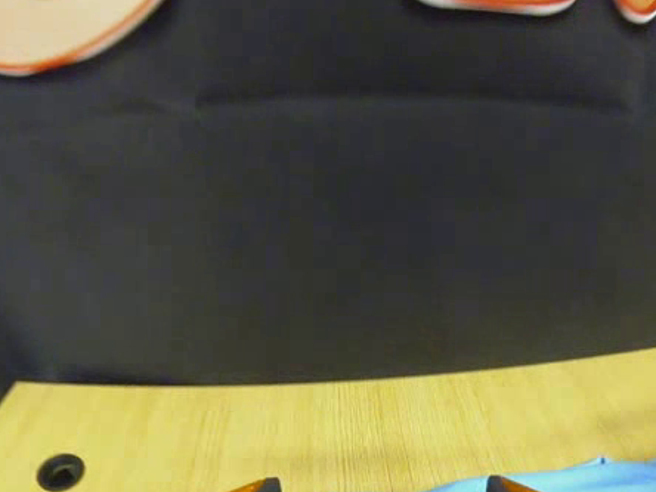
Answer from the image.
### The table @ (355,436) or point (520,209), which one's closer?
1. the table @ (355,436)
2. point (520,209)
2

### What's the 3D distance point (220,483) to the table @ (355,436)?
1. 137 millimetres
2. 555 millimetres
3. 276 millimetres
1

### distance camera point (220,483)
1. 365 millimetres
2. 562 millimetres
1

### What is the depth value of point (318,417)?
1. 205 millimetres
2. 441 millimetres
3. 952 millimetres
2

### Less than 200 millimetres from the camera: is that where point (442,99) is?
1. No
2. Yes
1

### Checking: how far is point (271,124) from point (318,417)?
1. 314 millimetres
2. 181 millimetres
1

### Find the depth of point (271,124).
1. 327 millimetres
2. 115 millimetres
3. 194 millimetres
1

